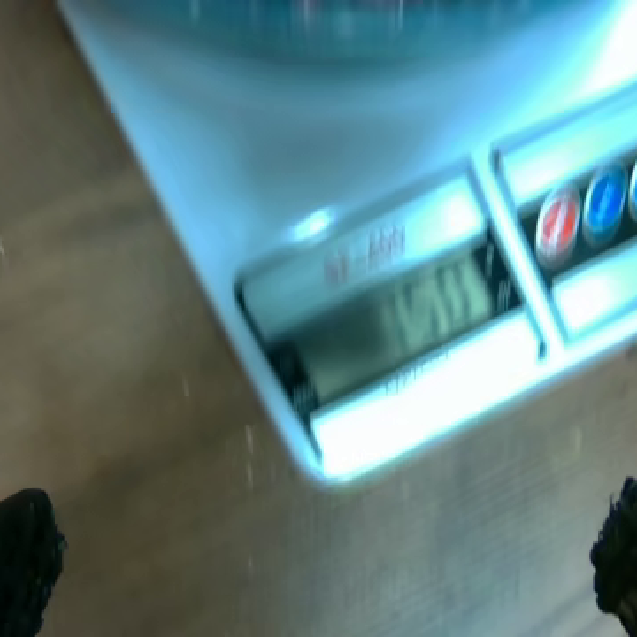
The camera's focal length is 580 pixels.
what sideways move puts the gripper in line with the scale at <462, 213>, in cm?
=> Should be 3.2 cm to the right.
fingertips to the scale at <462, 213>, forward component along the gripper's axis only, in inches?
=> I'd say 2.9 in.
